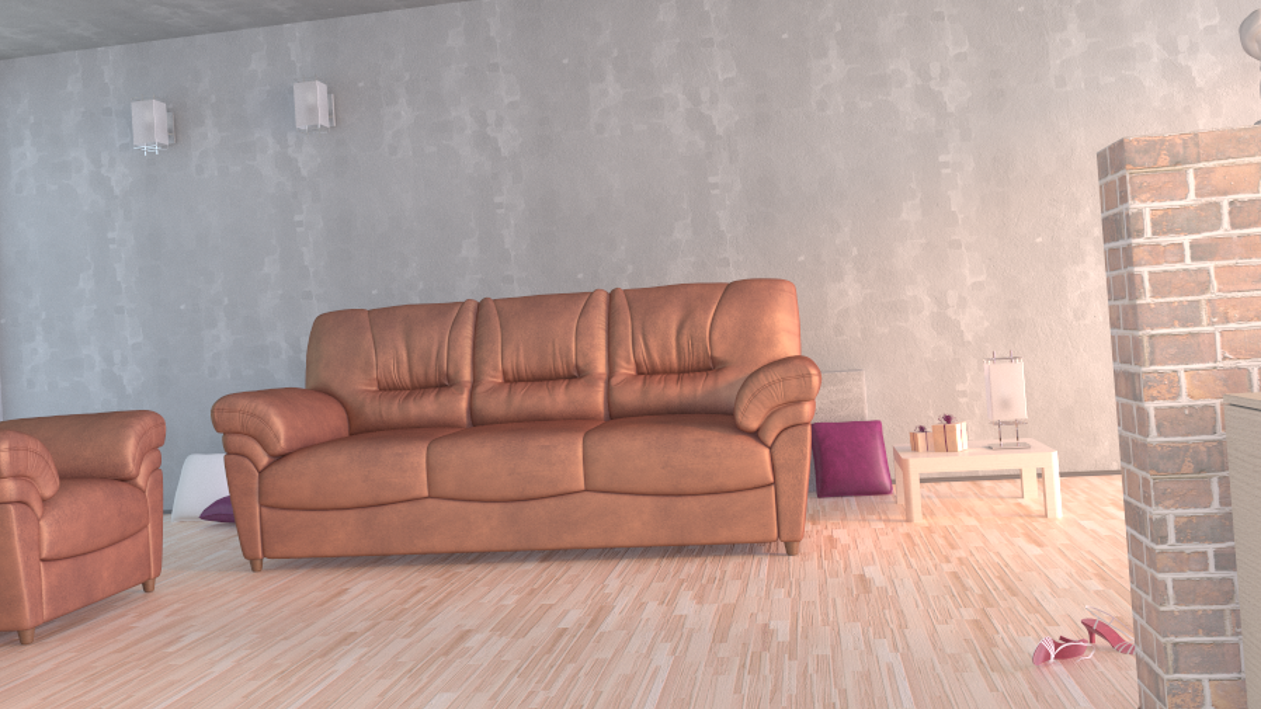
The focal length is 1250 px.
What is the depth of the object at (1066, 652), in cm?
270.1
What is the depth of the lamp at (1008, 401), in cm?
479.3
